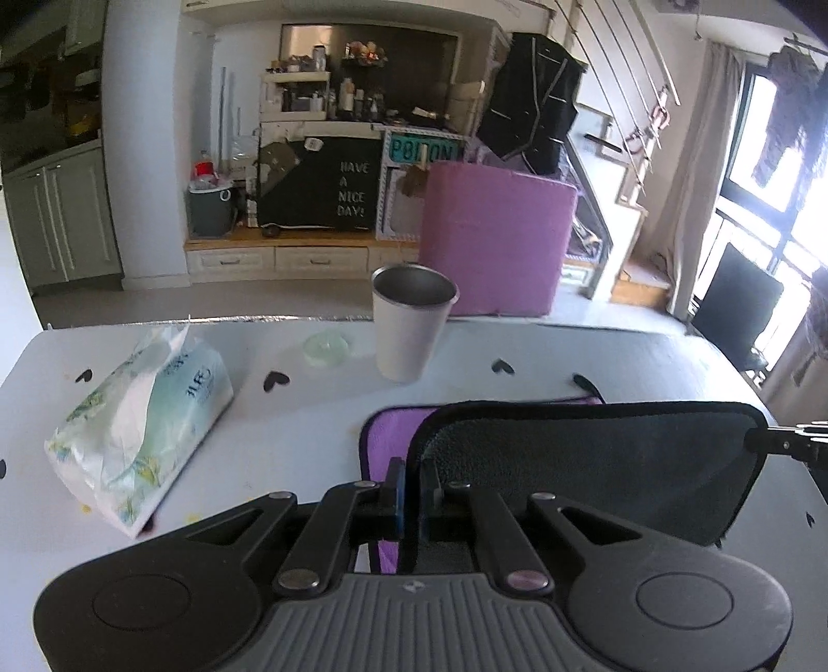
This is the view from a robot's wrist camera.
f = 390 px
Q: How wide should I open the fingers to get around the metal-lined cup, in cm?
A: 6.7
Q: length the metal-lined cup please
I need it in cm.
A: 11.7
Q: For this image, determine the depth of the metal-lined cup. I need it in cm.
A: 37.4
